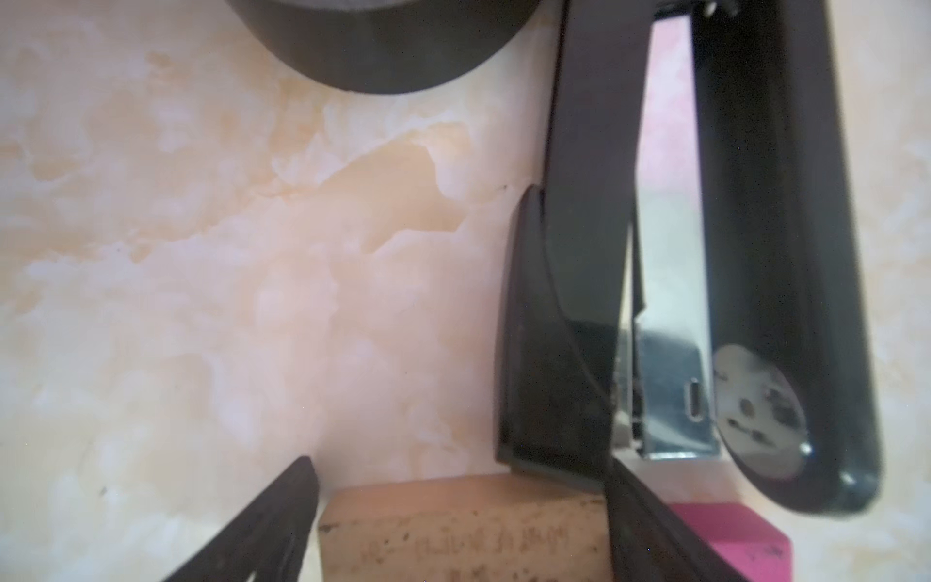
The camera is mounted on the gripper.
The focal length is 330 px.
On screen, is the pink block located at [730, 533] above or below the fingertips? below
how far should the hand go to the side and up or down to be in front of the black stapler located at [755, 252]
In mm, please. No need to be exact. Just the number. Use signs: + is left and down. (-63, -64)
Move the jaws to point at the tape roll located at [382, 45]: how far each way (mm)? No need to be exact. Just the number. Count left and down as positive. (+18, -102)
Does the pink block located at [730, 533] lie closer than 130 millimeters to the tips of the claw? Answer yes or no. yes
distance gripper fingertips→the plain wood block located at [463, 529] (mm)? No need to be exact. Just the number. 14
